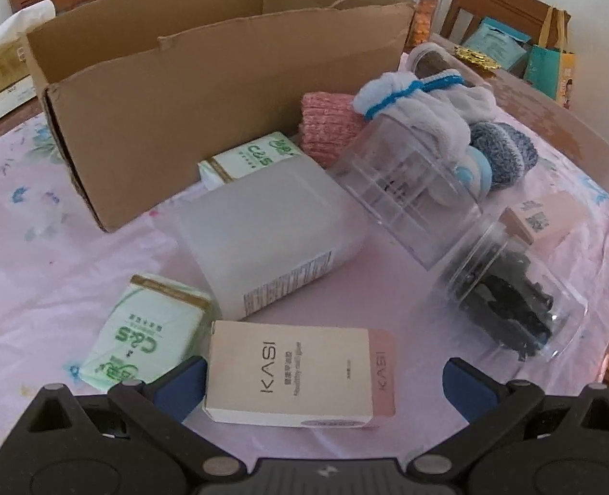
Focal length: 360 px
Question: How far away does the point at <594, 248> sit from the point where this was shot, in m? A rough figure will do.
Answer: 0.23 m

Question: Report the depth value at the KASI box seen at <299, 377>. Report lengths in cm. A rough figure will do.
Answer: 14 cm

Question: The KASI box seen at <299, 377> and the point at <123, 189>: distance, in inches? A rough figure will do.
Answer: 6 in

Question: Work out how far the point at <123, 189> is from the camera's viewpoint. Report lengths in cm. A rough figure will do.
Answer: 19 cm

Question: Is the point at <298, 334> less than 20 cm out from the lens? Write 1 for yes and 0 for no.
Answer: 1

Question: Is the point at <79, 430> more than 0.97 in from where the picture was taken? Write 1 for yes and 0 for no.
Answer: 1

